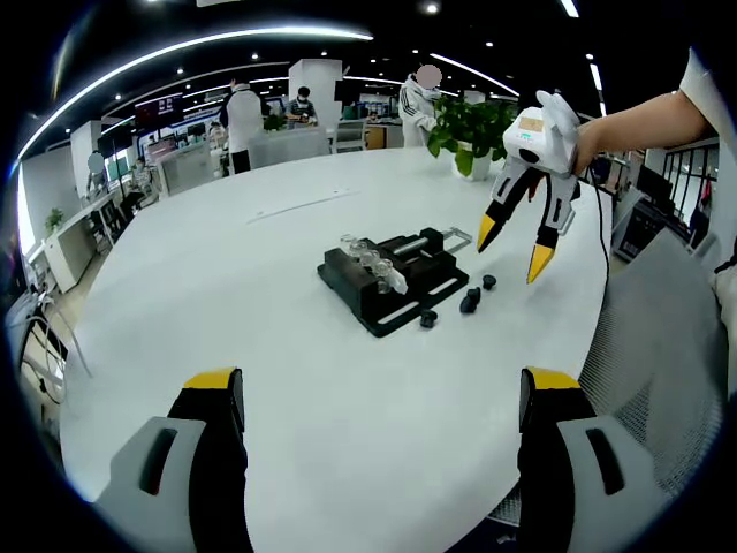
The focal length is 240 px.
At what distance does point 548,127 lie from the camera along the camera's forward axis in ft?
0.511

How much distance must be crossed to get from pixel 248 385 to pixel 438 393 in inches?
6.52

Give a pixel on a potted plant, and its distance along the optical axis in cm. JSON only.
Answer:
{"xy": [465, 127], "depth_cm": 63.8}

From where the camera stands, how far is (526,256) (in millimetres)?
360

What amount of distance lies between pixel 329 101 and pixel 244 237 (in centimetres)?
524.1

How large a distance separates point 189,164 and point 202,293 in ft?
6.642

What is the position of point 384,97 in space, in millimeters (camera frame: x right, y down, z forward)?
(170, -4330, 5119)

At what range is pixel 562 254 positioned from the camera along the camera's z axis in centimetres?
37.2

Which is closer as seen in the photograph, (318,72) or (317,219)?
(317,219)

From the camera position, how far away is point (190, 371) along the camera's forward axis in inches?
6.91

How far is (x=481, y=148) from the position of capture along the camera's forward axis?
0.652 m

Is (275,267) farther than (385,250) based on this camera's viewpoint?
Yes

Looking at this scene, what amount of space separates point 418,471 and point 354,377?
9.8cm

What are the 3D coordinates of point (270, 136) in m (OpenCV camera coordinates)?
(-0.585, -0.713, 1.097)

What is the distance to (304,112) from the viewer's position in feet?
10.823

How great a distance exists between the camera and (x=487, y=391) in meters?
0.176

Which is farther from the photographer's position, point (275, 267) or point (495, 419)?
point (275, 267)

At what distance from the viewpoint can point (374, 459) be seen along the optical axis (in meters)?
0.133

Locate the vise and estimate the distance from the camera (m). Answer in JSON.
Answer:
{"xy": [396, 282], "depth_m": 0.238}
